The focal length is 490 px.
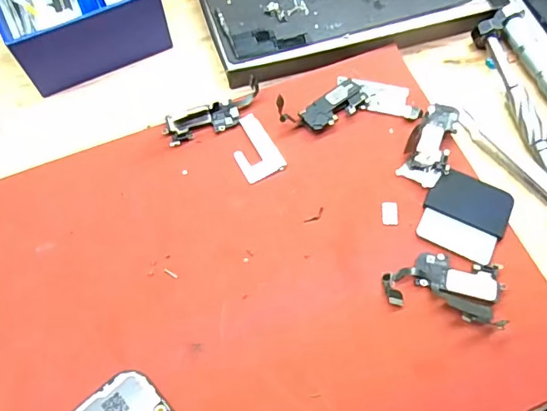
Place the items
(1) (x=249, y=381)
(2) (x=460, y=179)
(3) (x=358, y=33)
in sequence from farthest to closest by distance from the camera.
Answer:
(3) (x=358, y=33)
(2) (x=460, y=179)
(1) (x=249, y=381)

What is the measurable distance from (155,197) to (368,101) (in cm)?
12.3

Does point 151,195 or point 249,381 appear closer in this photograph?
point 249,381

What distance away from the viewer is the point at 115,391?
0.677 feet

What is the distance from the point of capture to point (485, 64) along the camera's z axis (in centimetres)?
28.8

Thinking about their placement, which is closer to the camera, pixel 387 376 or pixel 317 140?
pixel 387 376

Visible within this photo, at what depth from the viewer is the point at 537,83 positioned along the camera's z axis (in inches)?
10.83

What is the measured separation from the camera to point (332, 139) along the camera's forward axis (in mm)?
257

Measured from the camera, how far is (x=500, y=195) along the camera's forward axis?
0.242 meters

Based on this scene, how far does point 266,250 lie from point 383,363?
73mm

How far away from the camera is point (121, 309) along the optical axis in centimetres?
22.1

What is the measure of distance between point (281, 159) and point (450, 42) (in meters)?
0.131

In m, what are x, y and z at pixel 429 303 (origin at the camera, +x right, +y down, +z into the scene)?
(0.071, 0.045, 0.223)

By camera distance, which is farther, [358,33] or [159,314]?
[358,33]

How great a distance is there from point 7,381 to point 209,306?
8.9 centimetres

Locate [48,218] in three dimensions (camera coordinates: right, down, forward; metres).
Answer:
(-0.110, 0.006, 0.239)

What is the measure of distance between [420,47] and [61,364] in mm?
254

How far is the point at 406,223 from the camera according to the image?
0.239m

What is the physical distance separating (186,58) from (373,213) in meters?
0.143

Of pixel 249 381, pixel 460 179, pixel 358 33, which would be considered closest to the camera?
pixel 249 381

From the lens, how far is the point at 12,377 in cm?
20.7

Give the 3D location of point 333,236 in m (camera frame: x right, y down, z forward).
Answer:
(0.029, 0.015, 0.236)

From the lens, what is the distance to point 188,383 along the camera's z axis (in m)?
0.208
